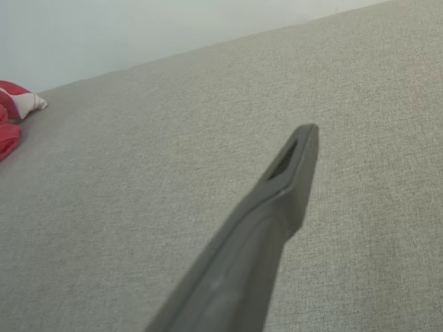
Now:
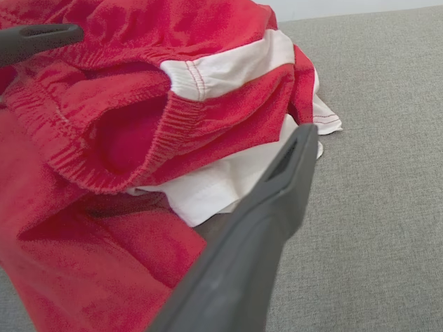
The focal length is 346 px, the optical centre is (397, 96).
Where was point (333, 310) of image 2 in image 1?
[394, 326]
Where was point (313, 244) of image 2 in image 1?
[367, 250]
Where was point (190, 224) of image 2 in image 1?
hidden
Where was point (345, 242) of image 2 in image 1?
[403, 247]
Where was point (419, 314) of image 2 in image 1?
out of view
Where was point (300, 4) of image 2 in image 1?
out of view
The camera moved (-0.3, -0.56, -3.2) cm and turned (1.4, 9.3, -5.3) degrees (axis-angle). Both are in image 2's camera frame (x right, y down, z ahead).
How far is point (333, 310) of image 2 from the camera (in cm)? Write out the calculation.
Same point in image 1: (394, 326)
Lens distortion: small
Corrected for the turn = (394, 326) rotated by (-1.4, -9.3, 5.3) degrees = (314, 339)
Disparity in y = 339 - 310 = 29 px
Pixels from centre = 339 - 96 = 243 px
Depth = (focal length · move down - pixels from centre · move ahead) / disparity = (346 · (-0.56) - 243 · (-3.2)) / 29 = (-193.76 - (-777.6)) / 29 = 583.84 / 29 = 20.1 cm
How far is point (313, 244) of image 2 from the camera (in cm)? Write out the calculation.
Same point in image 1: (367, 250)
Lens distortion: small
Corrected for the turn = (367, 250) rotated by (-1.4, -9.3, 5.3) degrees = (293, 259)
Disparity in x = 293 - 313 = -20 px
Pixels from centre = 293 - 397 = -104 px
Depth = (focal length · move right - pixels from centre · move ahead) / disparity = (346 · (-0.3) - (-104) · (-3.2)) / (-20) = (-103.8 - 332.8) / (-20) = -436.6 / (-20) = 21.8 cm
